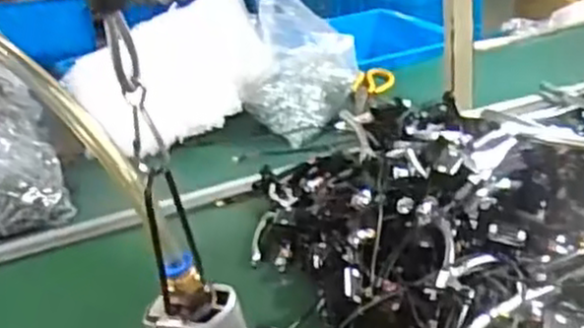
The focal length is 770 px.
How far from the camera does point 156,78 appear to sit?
128.8cm

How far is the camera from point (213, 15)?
131.4 cm

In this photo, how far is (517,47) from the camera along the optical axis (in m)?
1.59

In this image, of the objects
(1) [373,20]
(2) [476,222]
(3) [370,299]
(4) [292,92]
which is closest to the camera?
(3) [370,299]

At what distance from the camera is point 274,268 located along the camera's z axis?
2.903ft

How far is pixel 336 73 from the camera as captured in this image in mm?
1280

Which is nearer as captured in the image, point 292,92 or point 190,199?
point 190,199

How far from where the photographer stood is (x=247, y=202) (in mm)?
1033

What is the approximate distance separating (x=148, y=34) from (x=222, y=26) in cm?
12.7

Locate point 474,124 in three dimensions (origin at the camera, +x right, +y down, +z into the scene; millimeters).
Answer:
(250, -54, 1040)

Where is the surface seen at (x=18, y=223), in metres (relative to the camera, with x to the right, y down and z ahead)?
(-0.359, 0.078, 1.025)

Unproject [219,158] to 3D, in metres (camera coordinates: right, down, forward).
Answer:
(-0.115, -0.009, 1.214)

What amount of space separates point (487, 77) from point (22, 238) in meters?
0.95

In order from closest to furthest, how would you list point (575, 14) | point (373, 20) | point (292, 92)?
point (292, 92) < point (373, 20) < point (575, 14)

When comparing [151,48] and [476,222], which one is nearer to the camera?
[476,222]

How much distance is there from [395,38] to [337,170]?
968mm

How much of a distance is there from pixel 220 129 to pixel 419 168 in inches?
17.38

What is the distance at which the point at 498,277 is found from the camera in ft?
2.40

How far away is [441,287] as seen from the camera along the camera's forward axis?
69.9 centimetres

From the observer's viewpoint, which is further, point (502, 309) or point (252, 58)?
point (252, 58)

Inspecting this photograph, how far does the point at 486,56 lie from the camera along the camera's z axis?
1.57 meters

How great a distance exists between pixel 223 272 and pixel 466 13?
1.836ft

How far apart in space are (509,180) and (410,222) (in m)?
0.14
